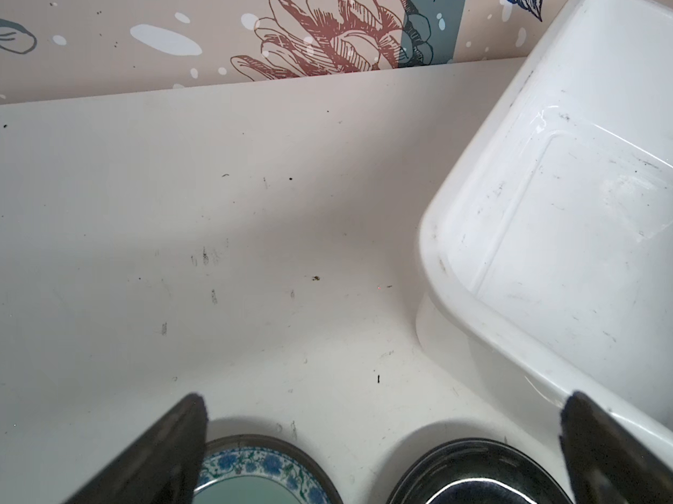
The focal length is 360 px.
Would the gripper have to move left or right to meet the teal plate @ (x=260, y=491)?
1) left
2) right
1
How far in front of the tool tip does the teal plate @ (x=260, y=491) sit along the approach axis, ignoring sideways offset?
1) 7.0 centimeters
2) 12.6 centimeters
1
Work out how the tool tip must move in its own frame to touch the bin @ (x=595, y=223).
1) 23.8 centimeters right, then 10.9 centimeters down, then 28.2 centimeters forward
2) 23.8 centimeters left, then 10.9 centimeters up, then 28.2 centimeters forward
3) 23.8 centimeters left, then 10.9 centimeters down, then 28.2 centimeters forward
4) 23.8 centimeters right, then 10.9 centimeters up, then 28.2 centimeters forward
1
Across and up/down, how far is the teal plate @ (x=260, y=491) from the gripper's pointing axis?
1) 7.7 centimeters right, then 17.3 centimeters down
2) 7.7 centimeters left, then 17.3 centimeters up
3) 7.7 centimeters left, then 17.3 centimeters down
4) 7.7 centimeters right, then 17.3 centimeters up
3
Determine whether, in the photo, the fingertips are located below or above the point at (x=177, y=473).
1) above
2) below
1
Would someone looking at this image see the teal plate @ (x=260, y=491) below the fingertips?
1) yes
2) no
1
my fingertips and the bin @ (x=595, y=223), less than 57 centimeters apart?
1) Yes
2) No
1
